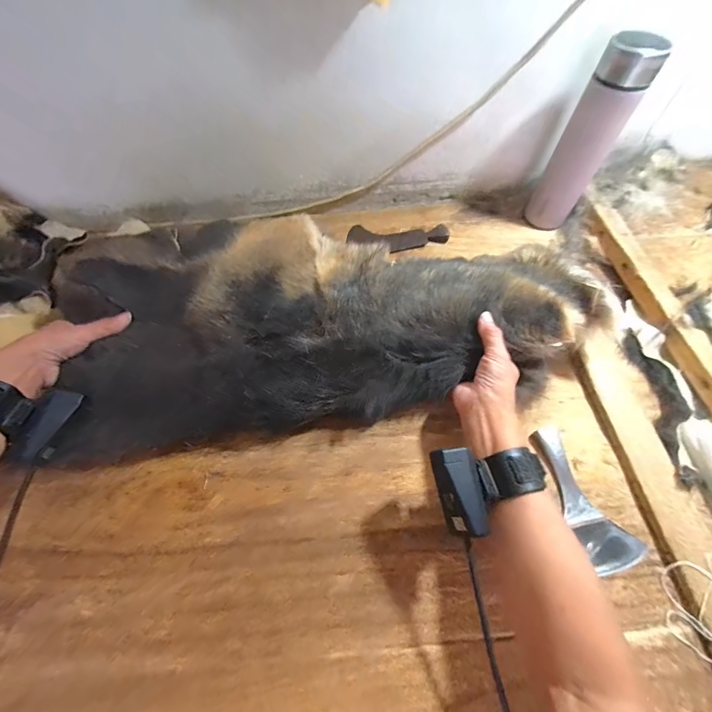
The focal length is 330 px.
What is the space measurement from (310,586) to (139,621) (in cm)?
15.4

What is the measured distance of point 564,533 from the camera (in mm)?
248

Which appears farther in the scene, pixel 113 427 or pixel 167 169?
pixel 167 169

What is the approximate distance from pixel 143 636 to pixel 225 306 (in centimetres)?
32.0

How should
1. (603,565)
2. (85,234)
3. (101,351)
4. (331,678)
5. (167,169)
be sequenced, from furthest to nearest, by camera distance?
(85,234) → (167,169) → (101,351) → (603,565) → (331,678)

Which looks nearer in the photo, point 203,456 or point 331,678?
point 331,678

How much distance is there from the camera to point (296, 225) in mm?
453

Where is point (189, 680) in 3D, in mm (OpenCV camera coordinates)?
(-141, 274, 277)

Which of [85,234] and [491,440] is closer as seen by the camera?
[491,440]

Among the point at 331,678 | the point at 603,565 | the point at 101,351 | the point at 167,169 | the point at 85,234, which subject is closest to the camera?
the point at 331,678

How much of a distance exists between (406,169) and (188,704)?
0.67 m

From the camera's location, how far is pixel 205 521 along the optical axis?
0.33 metres

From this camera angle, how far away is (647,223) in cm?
47.5

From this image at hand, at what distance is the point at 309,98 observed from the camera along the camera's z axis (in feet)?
1.42

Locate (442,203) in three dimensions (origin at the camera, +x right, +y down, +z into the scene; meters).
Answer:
(0.149, -0.265, 0.569)

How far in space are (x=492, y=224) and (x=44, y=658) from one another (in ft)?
2.40

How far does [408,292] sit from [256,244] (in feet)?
0.71

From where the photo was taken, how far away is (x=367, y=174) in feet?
1.69

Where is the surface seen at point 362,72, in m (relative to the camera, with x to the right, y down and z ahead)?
(0.008, -0.357, 0.413)

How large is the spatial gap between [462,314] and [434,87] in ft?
1.03

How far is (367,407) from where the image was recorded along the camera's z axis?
1.130 feet

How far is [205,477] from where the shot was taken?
35.1 centimetres

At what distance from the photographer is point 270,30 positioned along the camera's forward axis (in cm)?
36.8
